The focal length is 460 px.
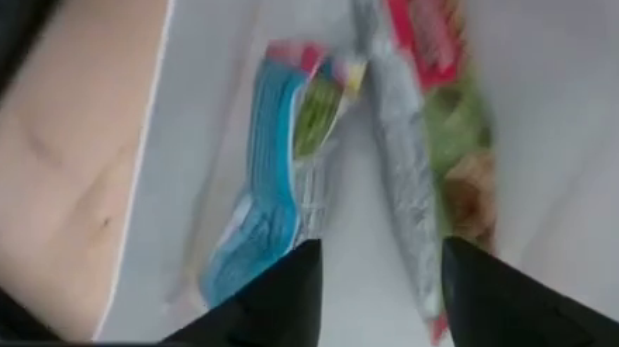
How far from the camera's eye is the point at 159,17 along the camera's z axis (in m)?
0.176

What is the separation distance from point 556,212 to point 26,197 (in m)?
0.226

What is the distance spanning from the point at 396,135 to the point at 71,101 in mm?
136

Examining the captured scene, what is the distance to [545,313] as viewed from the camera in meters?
0.065

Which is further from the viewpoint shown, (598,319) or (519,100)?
(519,100)

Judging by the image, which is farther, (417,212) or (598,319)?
(417,212)

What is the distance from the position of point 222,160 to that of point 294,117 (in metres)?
0.056

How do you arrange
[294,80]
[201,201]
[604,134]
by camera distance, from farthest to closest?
[201,201] > [604,134] > [294,80]

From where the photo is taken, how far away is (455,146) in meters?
0.137

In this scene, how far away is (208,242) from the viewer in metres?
0.194

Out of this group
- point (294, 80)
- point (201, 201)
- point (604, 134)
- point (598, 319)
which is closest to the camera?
point (598, 319)

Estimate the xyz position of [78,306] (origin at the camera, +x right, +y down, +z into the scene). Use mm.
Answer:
(-111, 65, 226)

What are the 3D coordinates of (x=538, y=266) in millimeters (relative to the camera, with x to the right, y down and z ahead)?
(91, 37, 174)

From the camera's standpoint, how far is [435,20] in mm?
131

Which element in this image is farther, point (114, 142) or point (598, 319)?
point (114, 142)

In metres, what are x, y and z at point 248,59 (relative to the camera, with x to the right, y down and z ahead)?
(-0.022, -0.041, 0.167)

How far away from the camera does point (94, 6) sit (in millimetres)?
183

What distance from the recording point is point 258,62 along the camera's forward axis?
166mm

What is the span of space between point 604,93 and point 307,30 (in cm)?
10.6

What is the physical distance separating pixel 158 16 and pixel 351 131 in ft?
0.276

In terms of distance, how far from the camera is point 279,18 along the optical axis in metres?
0.160

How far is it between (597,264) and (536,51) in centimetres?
8.7

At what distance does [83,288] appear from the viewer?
222 mm
